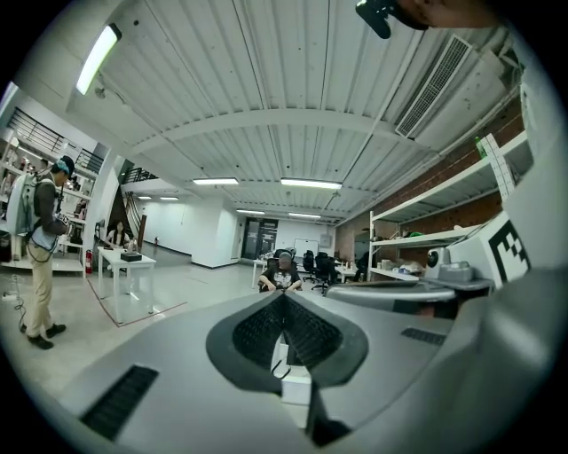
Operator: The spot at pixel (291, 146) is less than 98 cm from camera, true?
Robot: nope
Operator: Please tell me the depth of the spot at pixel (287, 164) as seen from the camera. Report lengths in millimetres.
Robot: 2597 mm
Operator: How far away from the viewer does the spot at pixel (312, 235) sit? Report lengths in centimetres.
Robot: 528.9 cm
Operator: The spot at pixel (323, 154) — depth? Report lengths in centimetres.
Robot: 212.9 cm
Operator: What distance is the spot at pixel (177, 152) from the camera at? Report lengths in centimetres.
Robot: 226.2 cm
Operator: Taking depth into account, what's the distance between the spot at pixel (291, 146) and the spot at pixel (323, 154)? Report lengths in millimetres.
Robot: 579 mm
